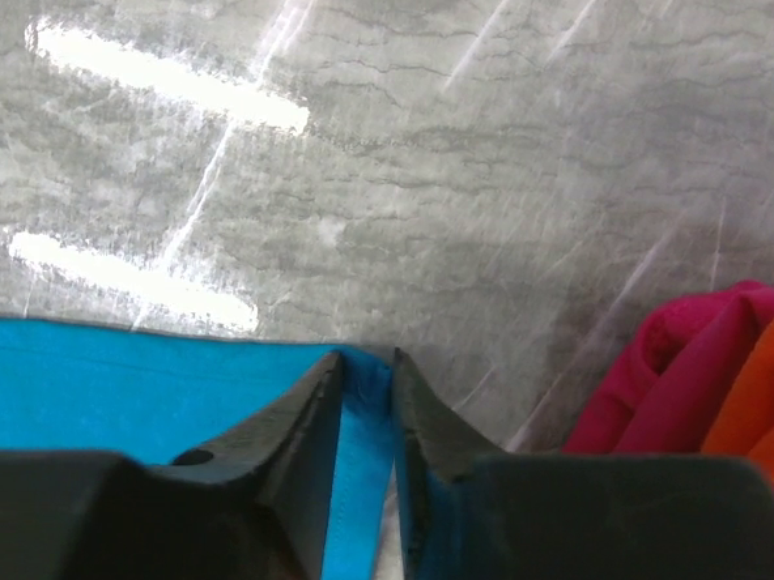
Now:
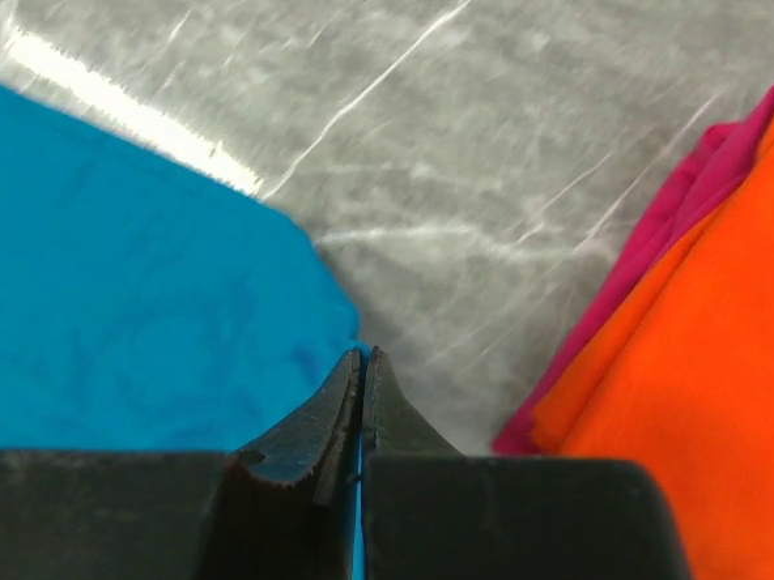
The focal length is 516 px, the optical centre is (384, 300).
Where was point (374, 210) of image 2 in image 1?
hidden
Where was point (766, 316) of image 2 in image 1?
out of view
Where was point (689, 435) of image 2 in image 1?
out of view
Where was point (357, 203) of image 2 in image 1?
hidden
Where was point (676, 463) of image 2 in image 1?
out of view
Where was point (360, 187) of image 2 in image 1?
hidden
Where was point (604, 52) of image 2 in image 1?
[444, 218]
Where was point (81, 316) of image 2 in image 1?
out of view
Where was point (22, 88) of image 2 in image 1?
out of view
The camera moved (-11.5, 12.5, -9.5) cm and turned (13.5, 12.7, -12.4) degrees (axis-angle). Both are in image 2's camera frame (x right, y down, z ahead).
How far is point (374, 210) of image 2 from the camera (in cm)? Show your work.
Same point in image 1: hidden, so can't triangulate
Depth by eye ≈ 23.0 cm
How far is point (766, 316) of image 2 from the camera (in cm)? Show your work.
Same point in image 1: out of view, so can't triangulate
Depth by eye ≈ 19.7 cm
